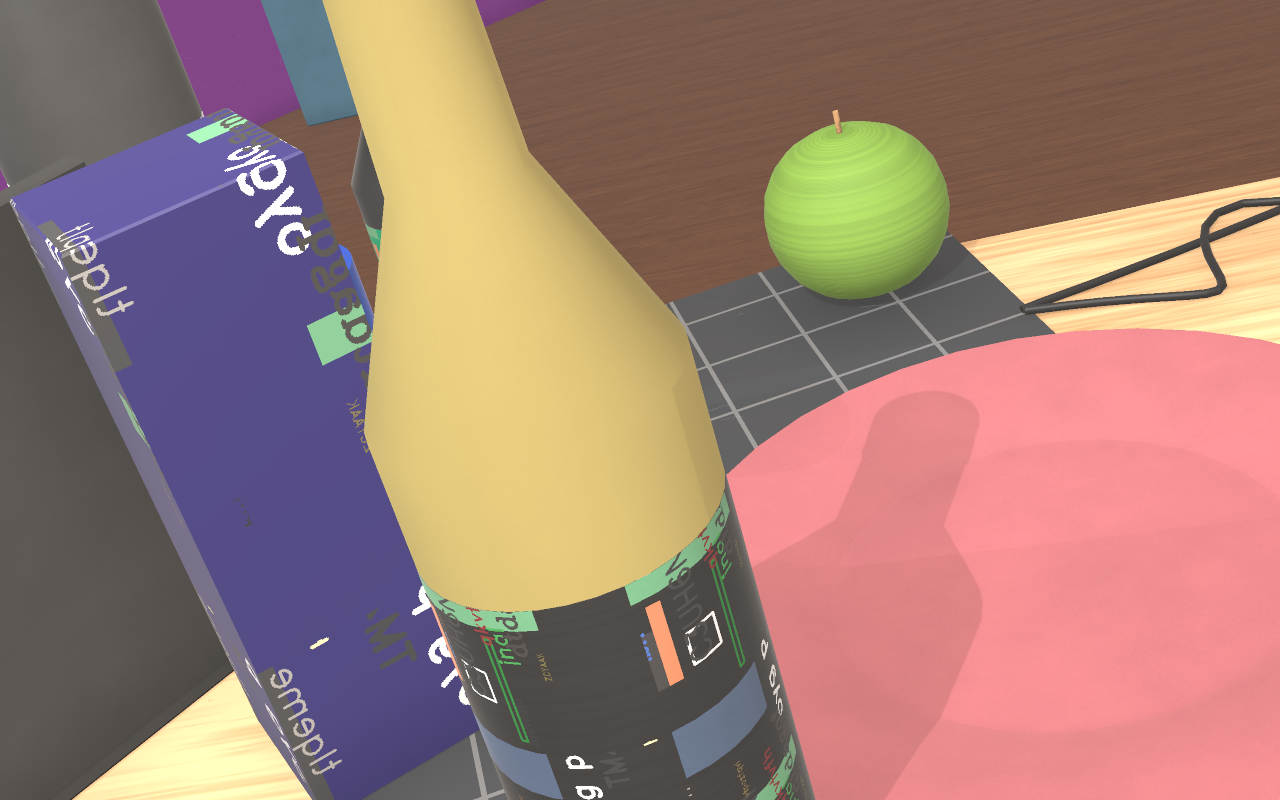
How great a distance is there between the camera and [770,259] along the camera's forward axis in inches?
106.34

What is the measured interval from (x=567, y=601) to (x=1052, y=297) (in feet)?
1.360

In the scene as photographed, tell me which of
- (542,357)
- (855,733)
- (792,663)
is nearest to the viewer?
(542,357)

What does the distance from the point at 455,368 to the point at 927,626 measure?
26.0 cm

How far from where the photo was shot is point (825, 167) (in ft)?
2.396

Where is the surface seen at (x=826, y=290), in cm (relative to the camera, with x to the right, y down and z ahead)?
(8.3, -4.9, 75.2)

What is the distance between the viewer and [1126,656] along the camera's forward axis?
0.521m

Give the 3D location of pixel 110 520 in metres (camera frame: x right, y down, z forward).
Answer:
(-0.181, 0.041, 0.579)

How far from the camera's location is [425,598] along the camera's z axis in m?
0.548

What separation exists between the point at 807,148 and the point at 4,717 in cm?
40.0

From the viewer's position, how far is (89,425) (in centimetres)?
56.1

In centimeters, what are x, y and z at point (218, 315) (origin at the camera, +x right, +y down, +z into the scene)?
(-12.0, -2.4, 48.2)

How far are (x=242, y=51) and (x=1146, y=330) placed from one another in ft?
11.671

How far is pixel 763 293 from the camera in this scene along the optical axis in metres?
0.802

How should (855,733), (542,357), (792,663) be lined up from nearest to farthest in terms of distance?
(542,357) → (855,733) → (792,663)

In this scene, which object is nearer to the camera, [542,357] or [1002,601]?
[542,357]

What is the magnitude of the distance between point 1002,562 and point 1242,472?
0.296 feet

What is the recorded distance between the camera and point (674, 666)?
0.381 m

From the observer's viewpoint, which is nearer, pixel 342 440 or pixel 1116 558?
pixel 342 440

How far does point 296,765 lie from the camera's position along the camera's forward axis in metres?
0.557

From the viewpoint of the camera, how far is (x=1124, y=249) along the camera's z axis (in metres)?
0.751
